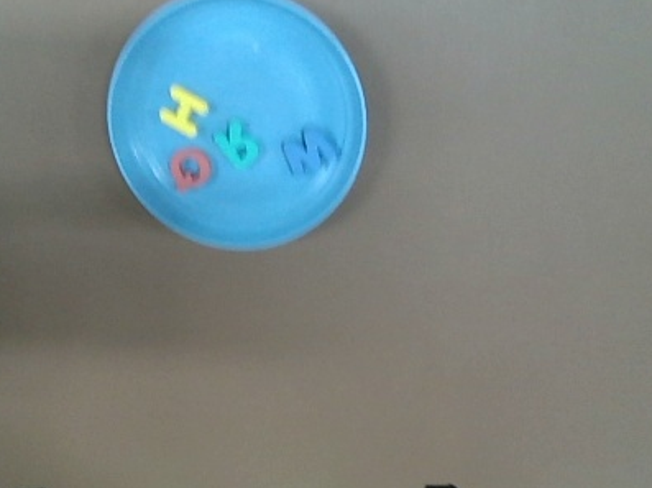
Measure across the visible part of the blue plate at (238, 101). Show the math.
Physical size ≈ 19.7 cm
Opposite edges: (109, 118), (365, 118)
Size in pixels = 365 − 109 = 256 px
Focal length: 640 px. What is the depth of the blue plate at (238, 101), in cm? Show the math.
Depth = focal length × physical size ÷ size in pixels = 640 × 19.7 ÷ 256 = 49.2 cm
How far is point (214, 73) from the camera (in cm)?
48.8
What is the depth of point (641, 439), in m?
0.605
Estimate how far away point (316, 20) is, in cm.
44.7
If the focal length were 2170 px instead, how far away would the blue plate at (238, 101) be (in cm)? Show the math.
Depth = focal length × physical size ÷ size in pixels = 2170 × 19.7 ÷ 256 = 167.0 cm
